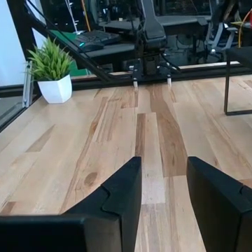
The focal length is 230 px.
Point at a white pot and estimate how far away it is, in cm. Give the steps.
Pixel: (54, 89)
Endpoints: (41, 94), (71, 87)
Size in the image = √((71 - 41)² + (94 - 87)²) = 31 px
Real size ≈ 8.2 cm
Distance from the camera = focal length × real size / size in the image = 230 × 8.2 / 31 = 60.8 cm
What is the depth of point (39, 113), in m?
0.594
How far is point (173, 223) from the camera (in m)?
0.268
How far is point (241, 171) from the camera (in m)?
0.334
